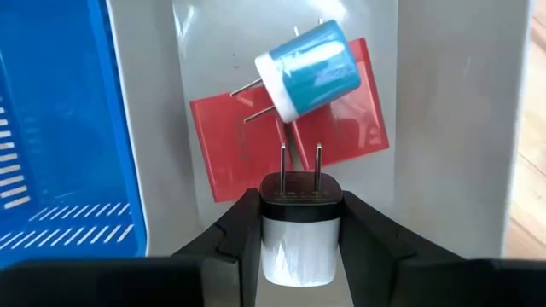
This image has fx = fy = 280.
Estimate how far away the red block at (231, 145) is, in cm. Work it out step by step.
Actual size ≈ 4.3 cm
Edge pixels: (202, 153), (284, 133)
Size in the image = √((284 − 202)² + (153 − 133)²) = 84 px
Distance from the camera = focal length × actual size ÷ size in the image = 280 × 4.3 ÷ 84 = 14.3 cm
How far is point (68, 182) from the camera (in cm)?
17.9
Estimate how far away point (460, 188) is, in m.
0.108
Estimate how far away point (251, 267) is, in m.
0.076
